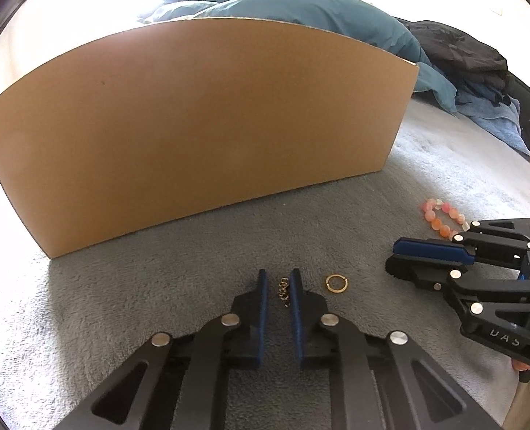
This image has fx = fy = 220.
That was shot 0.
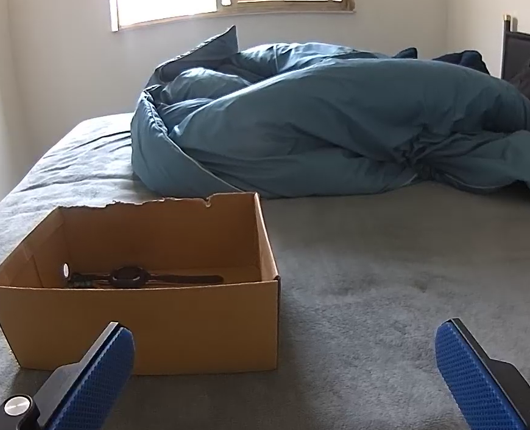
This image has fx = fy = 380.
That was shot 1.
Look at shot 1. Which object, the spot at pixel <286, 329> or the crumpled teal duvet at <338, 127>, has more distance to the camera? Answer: crumpled teal duvet at <338, 127>
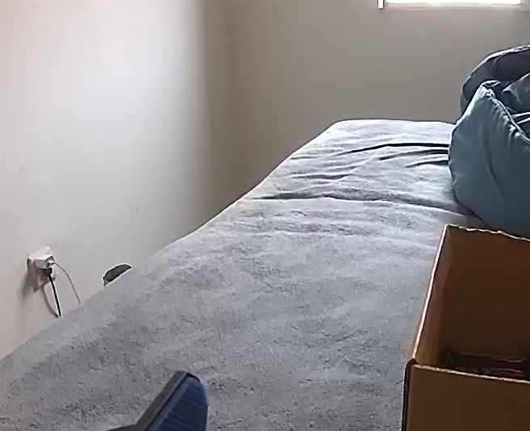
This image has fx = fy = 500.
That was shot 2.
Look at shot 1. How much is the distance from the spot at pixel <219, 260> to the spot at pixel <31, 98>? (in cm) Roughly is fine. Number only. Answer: 209
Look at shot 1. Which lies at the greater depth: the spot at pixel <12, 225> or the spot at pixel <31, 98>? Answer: spot at pixel <31, 98>
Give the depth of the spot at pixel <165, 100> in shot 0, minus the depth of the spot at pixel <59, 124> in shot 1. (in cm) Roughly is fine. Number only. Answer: -192
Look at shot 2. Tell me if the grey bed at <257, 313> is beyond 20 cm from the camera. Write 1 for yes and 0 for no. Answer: 1
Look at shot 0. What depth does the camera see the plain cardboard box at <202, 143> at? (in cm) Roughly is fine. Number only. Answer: 10
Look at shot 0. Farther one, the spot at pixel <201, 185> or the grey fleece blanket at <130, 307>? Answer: spot at pixel <201, 185>
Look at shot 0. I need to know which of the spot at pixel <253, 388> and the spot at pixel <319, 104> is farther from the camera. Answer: spot at pixel <319, 104>
